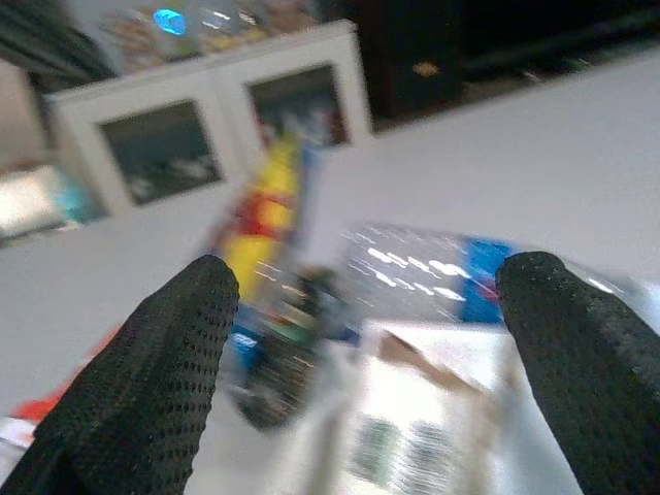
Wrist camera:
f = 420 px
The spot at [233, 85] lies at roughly 37 inches from the camera.
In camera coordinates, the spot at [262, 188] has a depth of 9 inches.
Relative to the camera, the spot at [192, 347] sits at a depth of 3 inches.
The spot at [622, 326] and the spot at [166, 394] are 3 inches apart.
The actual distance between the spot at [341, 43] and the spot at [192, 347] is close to 41 inches.
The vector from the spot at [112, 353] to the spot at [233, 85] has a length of 39 inches.
